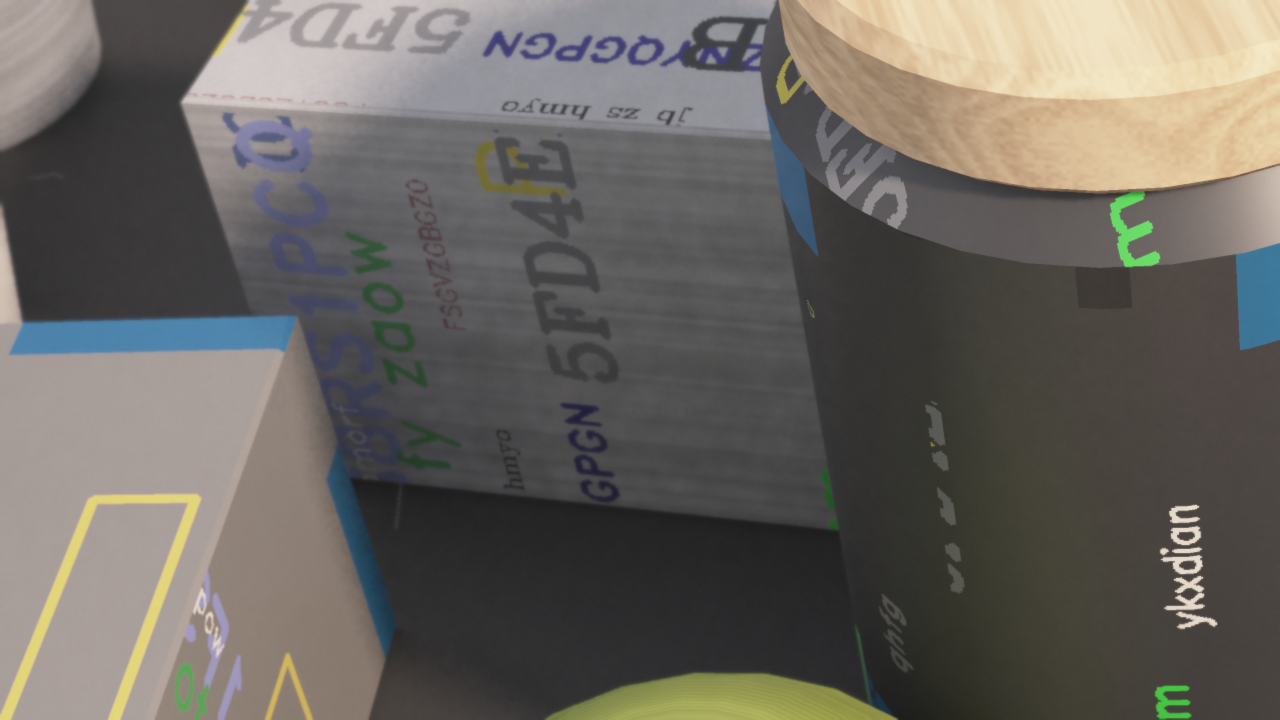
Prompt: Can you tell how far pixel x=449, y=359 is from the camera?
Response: Around 447 millimetres

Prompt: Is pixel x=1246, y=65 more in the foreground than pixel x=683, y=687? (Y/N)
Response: Y

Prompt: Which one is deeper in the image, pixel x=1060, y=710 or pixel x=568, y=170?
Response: Pixel x=568, y=170

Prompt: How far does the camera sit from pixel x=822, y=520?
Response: Around 446 millimetres

